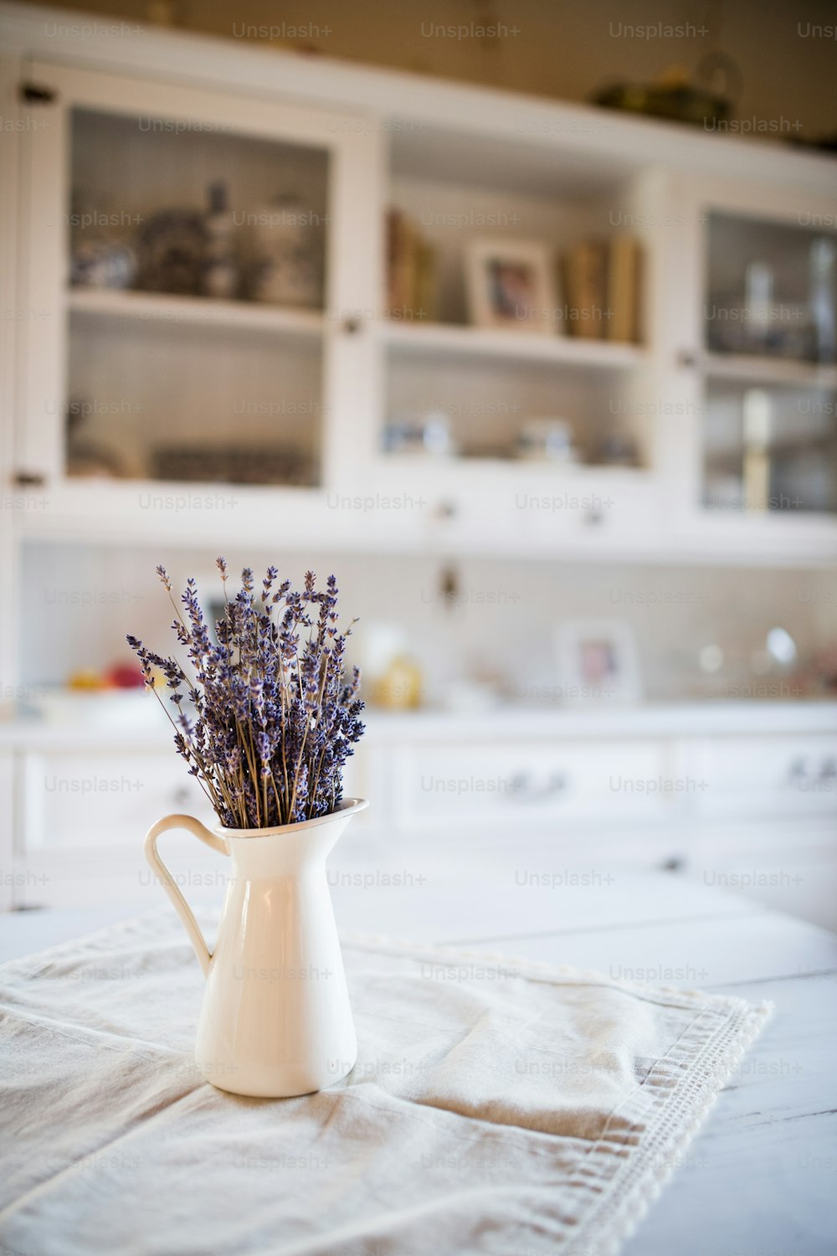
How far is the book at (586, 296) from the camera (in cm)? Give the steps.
Edges: (583, 240), (583, 340)
True span ≈ 24.1 cm
Span in pixels = 340 - 240 = 100 px
Focal length ≈ 1000 px
Distance from the camera = focal length * true span / span in pixels = 1000 * 24.1 / 100 = 241.0 cm
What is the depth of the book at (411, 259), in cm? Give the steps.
Edges: (407, 214), (406, 322)
True span ≈ 24.2 cm
Span in pixels = sqrt((407 - 406)^2 + (322 - 214)^2) = 108 px
Distance from the camera = focal length * true span / span in pixels = 1000 * 24.2 / 108 = 224.1 cm
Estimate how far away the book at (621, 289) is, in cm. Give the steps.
Edges: (625, 233), (620, 344)
True span ≈ 27.0 cm
Span in pixels = sqrt((625 - 620)^2 + (344 - 233)^2) = 111 px
Distance from the camera = focal length * true span / span in pixels = 1000 * 27.0 / 111 = 243.2 cm
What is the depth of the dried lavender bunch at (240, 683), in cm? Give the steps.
Edges: (221, 559), (221, 826)
True span ≈ 17.6 cm
Span in pixels = 826 - 559 = 267 px
Distance from the camera = focal length * true span / span in pixels = 1000 * 17.6 / 267 = 65.9 cm
